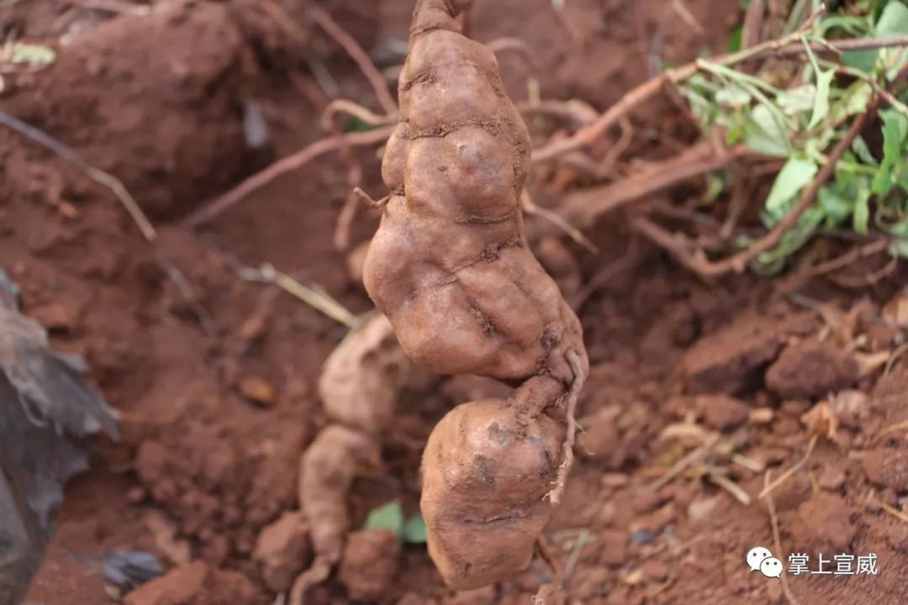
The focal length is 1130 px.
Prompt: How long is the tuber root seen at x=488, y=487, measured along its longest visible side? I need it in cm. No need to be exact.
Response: 9 cm

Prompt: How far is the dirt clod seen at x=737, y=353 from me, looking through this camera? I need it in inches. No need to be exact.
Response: 22 in

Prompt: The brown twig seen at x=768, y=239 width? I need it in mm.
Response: 7 mm

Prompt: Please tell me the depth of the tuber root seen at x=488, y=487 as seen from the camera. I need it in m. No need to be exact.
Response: 0.45 m

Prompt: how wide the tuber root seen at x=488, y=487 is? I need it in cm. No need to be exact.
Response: 5 cm

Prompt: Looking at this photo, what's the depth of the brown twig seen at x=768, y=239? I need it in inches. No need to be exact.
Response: 22 in

